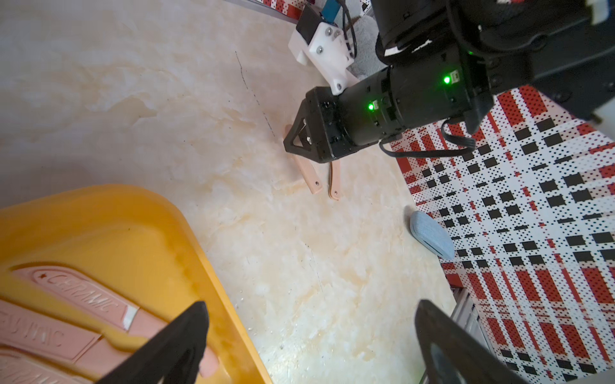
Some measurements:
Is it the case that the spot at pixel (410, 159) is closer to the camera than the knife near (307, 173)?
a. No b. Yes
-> a
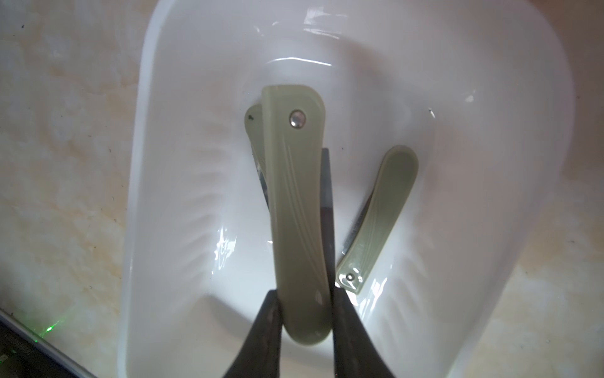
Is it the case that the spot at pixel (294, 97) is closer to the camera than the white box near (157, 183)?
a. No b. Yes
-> b
